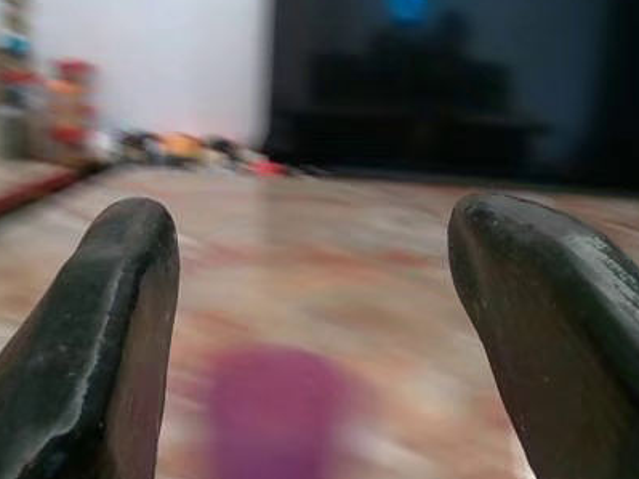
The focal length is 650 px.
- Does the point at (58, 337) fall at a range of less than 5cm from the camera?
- nope
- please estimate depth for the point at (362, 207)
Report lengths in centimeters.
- 91.9cm
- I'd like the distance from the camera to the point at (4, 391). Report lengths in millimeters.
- 59mm
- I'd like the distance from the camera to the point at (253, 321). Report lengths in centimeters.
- 54.7cm
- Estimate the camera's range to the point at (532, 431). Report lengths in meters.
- 0.087m
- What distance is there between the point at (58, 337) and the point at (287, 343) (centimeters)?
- 45.8cm
